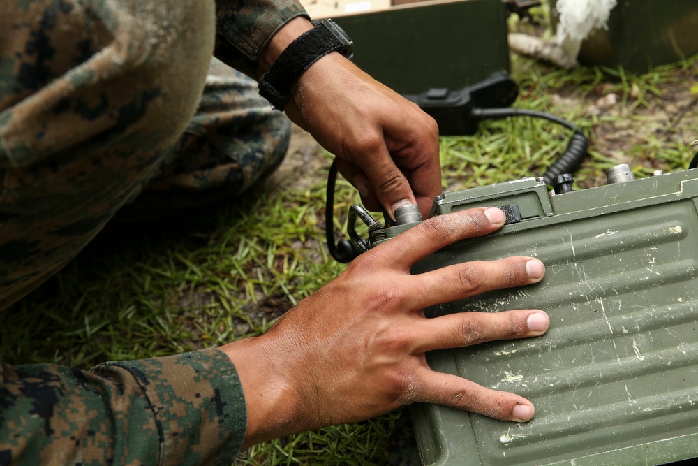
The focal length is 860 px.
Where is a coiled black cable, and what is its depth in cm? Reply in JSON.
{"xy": [567, 156], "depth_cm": 72.5}
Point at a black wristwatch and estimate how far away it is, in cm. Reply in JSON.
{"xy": [302, 59], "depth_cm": 57.4}
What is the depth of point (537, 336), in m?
0.492
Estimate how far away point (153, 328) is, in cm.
69.6
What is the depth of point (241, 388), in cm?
49.8
